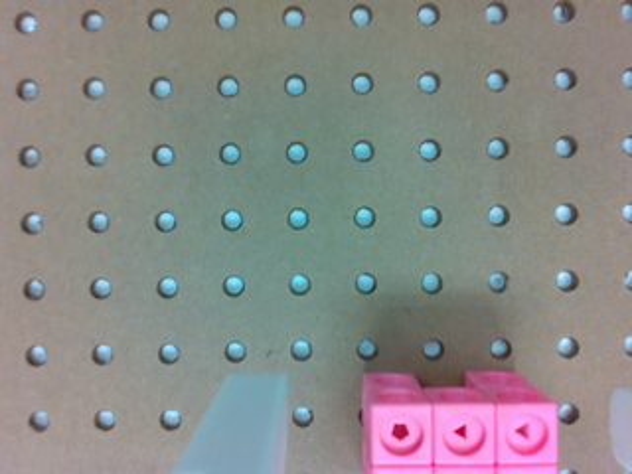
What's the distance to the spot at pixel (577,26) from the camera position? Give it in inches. 9.0 inches
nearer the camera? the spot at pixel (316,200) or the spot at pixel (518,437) The spot at pixel (518,437)
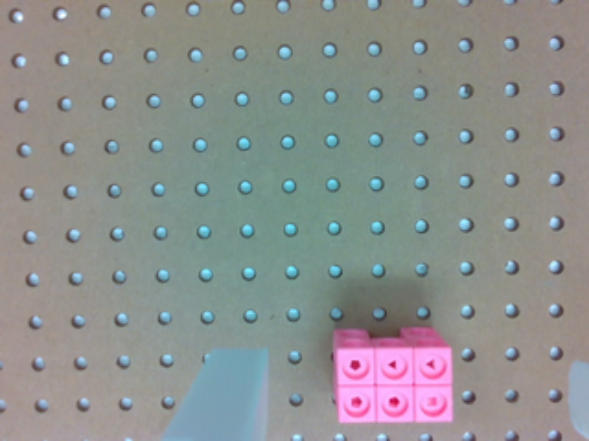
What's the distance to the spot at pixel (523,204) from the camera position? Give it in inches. 12.7 inches
